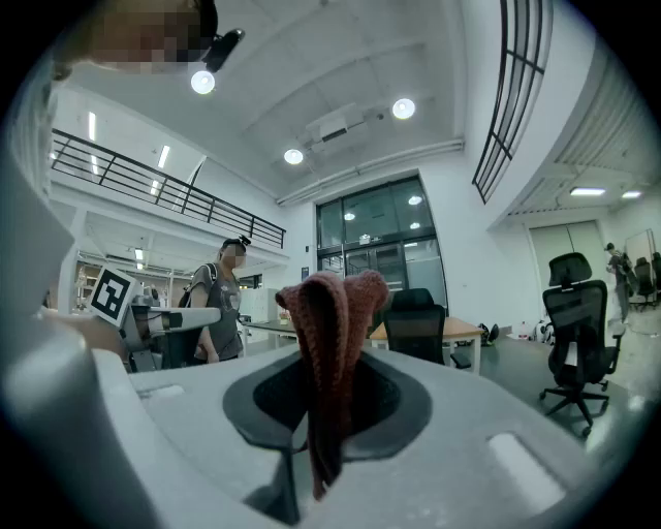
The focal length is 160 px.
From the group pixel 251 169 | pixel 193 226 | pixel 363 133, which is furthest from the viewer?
pixel 251 169

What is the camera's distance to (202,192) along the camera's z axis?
2.975m

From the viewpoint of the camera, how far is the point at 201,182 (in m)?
3.030

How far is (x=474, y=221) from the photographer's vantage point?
2.819 meters

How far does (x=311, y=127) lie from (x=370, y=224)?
3057mm

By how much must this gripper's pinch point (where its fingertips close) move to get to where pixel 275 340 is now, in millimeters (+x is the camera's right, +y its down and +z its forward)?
(-1573, 1950, 3923)

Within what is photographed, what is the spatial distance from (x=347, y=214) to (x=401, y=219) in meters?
1.680

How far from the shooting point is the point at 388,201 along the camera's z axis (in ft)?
13.934

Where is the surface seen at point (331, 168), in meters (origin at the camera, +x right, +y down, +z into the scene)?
(-0.027, -3.279, 4.645)

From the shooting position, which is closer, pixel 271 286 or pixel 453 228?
pixel 453 228

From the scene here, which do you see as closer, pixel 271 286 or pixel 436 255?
pixel 436 255

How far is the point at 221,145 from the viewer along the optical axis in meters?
3.178

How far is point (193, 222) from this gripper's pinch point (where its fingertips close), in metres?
4.061

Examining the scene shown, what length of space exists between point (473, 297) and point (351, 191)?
4393 mm

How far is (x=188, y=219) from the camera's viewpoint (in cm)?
257.9

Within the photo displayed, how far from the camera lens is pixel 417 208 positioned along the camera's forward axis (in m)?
3.828

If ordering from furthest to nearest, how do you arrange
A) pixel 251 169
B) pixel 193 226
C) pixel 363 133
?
pixel 251 169
pixel 363 133
pixel 193 226

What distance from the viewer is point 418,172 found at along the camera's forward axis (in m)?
3.660

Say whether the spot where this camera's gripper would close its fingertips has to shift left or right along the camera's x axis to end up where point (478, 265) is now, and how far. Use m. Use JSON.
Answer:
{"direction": "right", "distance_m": 3.219}

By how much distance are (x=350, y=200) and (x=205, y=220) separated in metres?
4.220

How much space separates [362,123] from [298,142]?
6.302 ft

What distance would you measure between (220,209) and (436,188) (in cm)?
562.1

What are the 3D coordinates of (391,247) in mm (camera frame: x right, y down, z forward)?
(1584, -562, 3966)

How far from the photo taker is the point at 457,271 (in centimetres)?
294.0

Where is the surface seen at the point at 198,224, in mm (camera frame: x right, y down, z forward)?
(-2907, -965, 2765)

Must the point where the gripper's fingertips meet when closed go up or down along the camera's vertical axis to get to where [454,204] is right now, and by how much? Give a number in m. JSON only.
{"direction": "up", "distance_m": 1.629}

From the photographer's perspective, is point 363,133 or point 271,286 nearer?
point 363,133
